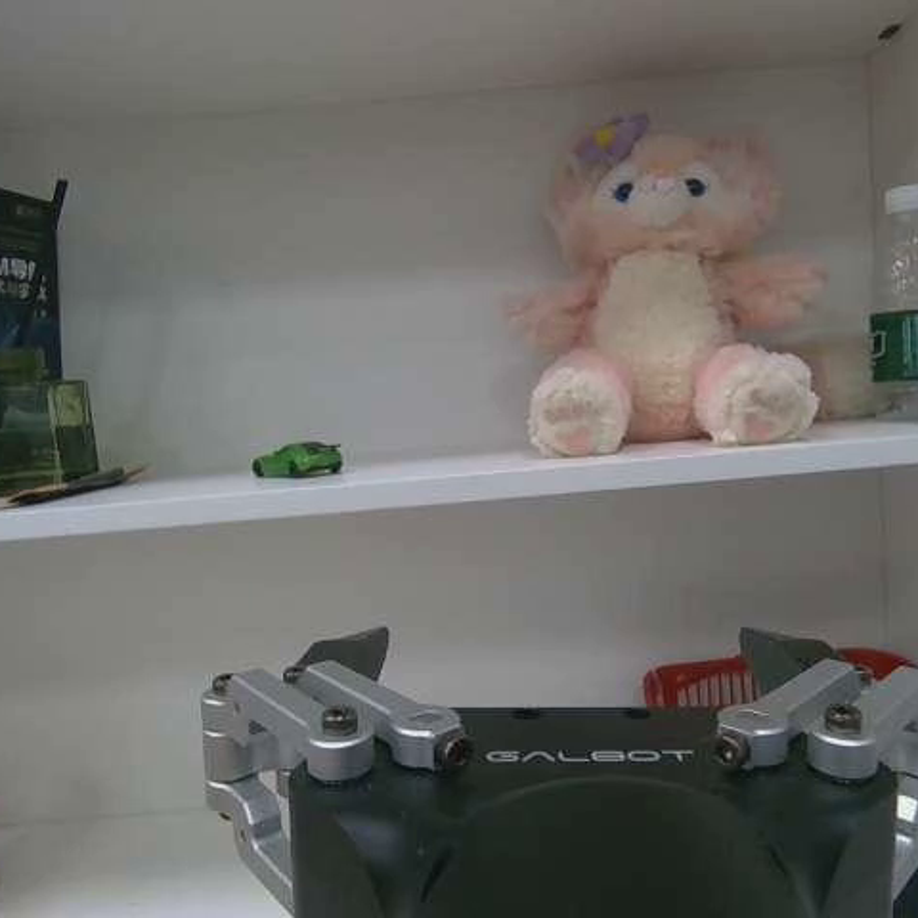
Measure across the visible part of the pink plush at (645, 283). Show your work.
Real span ≈ 21.2 cm
Edges: (545, 291), (820, 271)
Apparent span = √((820 − 545)² + (291 − 271)²) = 276 px
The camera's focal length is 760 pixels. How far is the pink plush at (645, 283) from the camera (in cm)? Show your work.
Depth = focal length × real span ÷ apparent span = 760 × 21.2 ÷ 276 = 58.4 cm
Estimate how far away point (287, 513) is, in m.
0.484
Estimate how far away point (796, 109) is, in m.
0.686
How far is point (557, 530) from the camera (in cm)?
73.1
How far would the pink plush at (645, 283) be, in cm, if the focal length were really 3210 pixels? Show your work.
Depth = focal length × real span ÷ apparent span = 3210 × 21.2 ÷ 276 = 246.6 cm
